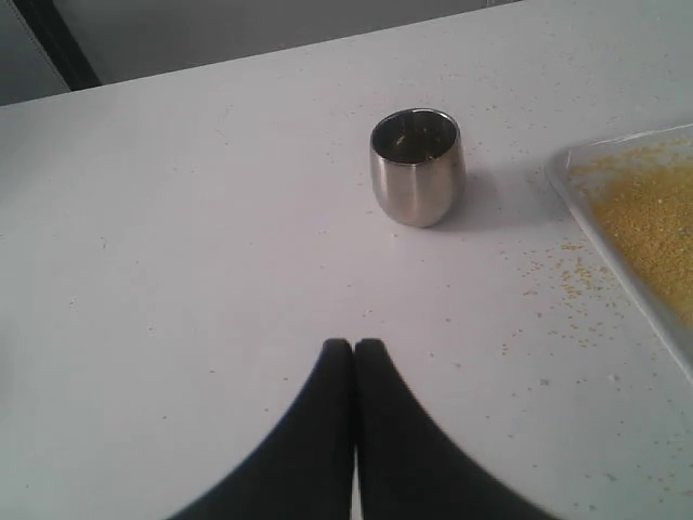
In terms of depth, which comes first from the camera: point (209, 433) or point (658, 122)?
point (209, 433)
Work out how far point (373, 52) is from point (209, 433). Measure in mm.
460 millimeters
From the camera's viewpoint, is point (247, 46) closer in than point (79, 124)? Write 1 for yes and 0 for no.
0
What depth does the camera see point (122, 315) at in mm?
430 millimeters
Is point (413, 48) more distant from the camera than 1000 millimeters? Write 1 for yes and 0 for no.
0
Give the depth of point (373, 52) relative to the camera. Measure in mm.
629 millimeters
